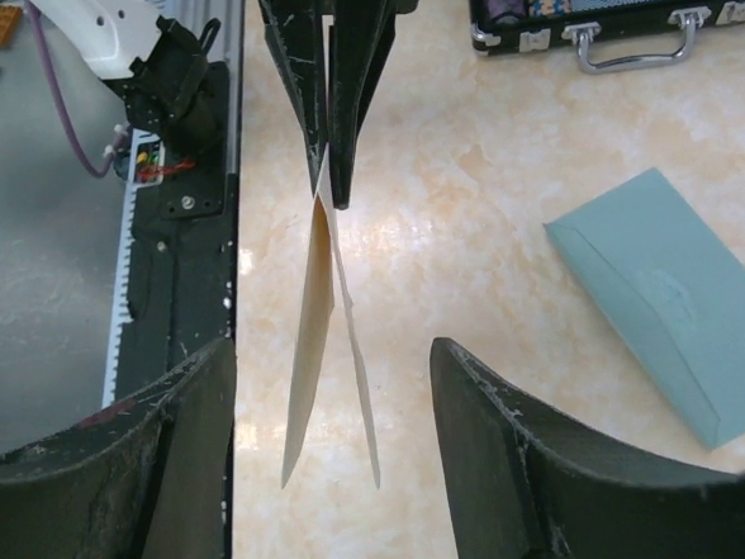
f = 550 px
Question: Would the gripper have to move left or right to meet the teal envelope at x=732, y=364? Reply in plain English.
Answer: The side of the gripper that the teal envelope is on is the right.

Question: How much further along its pointing direction must the tool tip go to reach the level of the teal envelope? No need to be exact. Reply in plain English.
Answer: The forward distance from the fingertips along the approach axis to the teal envelope is 14 centimeters.

